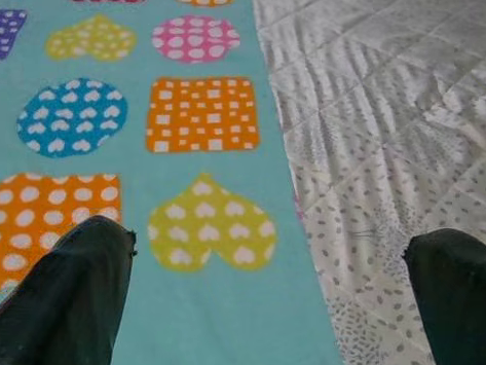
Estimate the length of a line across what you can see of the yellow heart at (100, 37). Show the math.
Actual size: about 12.4 cm
Edge pixels: (51, 35), (136, 39)
Apparent size = sqrt((136 - 51)^2 + (39 - 35)^2) = 85 px
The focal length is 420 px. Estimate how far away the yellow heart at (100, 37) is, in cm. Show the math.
Distance = focal length * actual size / apparent size = 420 * 12.4 / 85 = 61.3 cm
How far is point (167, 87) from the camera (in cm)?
55.4
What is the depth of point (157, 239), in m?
0.41
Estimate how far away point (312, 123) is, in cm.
53.4
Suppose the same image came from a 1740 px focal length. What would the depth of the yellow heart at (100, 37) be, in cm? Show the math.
Distance = focal length * actual size / apparent size = 1740 * 12.4 / 85 = 253.8 cm
